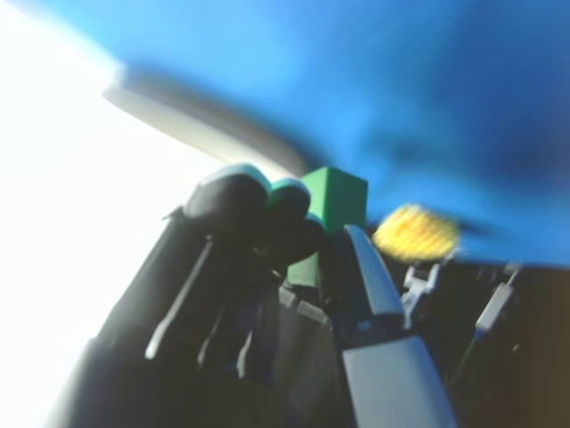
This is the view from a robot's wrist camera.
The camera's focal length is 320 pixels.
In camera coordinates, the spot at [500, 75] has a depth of 8.3 cm.
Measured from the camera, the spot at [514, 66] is 7.9 cm away.
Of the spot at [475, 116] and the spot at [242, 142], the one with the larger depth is the spot at [242, 142].
